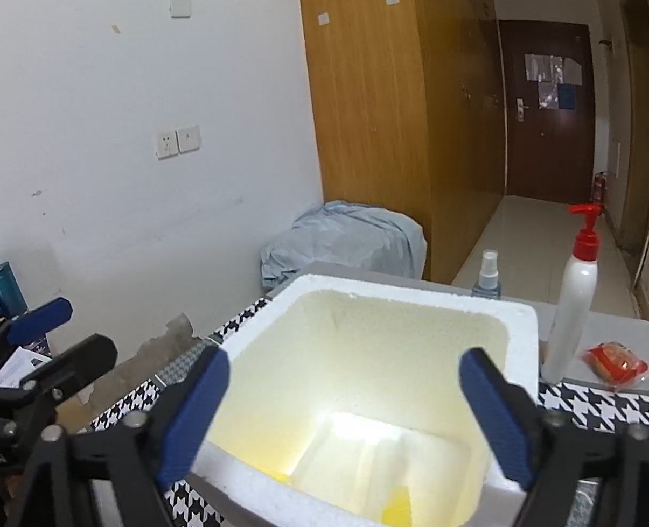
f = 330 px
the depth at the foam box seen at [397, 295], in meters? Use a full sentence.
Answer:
The camera sees the foam box seen at [397, 295] at a depth of 0.221 m.
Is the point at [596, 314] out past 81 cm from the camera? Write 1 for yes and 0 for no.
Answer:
0
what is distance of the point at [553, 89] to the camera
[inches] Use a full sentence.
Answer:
Relative to the camera, the point at [553, 89] sits at a depth of 97.0 in.
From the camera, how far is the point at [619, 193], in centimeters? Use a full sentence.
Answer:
Relative to the camera, the point at [619, 193] sits at a depth of 194.4 cm.
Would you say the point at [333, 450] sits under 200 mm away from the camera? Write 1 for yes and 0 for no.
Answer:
0
